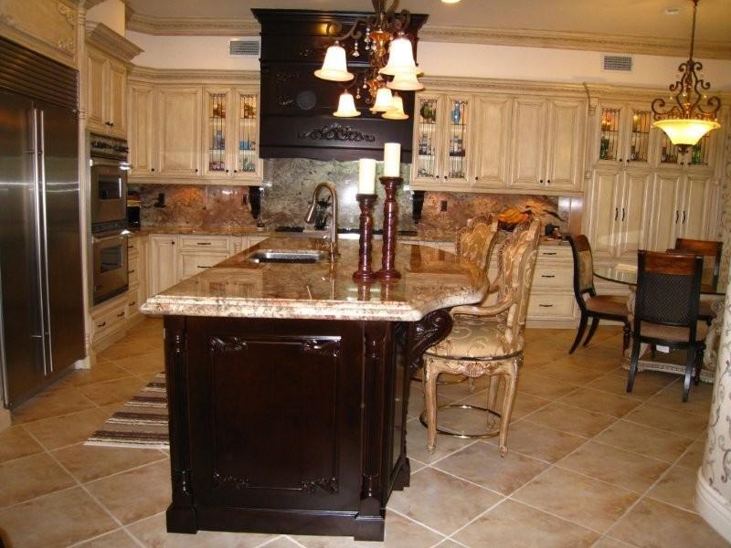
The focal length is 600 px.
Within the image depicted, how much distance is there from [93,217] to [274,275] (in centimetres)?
245

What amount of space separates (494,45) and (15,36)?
4308 mm

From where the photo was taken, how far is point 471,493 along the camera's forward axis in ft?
8.77

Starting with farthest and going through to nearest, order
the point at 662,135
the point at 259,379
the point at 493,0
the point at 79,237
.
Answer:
the point at 662,135 → the point at 493,0 → the point at 79,237 → the point at 259,379

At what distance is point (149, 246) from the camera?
5.72 m

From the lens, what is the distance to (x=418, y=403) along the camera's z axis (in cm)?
381

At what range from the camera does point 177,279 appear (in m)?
5.82

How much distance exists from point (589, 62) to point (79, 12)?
467 centimetres

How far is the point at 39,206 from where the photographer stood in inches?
139

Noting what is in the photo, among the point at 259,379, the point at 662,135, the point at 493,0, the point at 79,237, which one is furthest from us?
the point at 662,135

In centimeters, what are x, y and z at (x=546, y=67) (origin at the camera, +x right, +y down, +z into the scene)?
(182, -208, 608)

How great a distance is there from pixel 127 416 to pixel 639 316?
3.31m

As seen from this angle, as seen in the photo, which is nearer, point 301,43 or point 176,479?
point 176,479

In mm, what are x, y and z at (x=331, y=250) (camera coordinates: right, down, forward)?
(-181, -123, 3186)

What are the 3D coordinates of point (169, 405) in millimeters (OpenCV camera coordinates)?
(-702, 470, 2166)

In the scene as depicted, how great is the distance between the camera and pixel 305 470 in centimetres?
220

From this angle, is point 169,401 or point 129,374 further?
point 129,374

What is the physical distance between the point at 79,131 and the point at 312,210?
1.93 m

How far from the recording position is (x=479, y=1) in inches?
200

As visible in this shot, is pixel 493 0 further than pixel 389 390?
Yes

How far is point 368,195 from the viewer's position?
7.95 feet

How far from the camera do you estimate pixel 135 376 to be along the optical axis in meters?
4.14

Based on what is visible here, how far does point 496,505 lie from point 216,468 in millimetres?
1195
